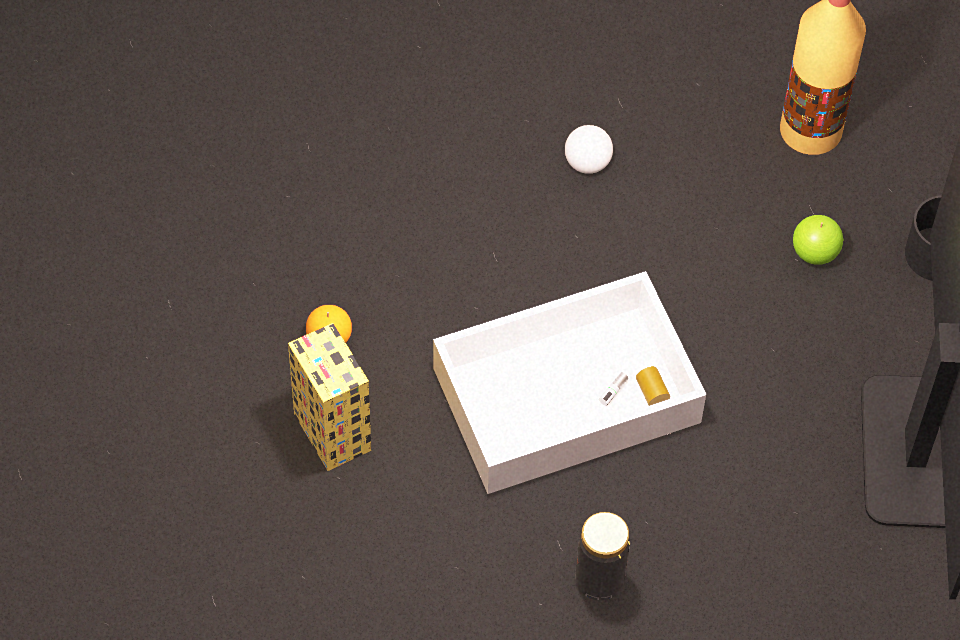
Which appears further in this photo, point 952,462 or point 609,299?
point 609,299

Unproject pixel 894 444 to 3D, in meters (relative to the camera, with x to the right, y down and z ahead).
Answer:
(0.540, 0.162, 3.472)

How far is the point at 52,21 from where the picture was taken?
3818mm

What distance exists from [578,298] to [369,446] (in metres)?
0.337

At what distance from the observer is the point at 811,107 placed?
362.9 cm

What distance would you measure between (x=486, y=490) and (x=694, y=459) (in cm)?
27.5

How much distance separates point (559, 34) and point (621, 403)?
0.613m

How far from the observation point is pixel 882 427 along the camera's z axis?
348.5 centimetres

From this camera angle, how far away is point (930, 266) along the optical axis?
3.589 meters

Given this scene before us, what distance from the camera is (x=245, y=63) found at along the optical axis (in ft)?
12.419

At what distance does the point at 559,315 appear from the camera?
3517mm

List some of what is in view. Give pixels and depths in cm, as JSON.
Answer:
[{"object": "cylinder", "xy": [652, 385], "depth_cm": 348.4}, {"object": "battery", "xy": [613, 388], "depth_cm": 350.0}]

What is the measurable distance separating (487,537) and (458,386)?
0.649 feet

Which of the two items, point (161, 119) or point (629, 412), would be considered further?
point (161, 119)

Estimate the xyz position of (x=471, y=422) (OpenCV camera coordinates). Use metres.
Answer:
(-0.011, 0.131, 3.404)

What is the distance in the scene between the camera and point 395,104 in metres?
3.753

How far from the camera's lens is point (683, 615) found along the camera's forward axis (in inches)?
131.93
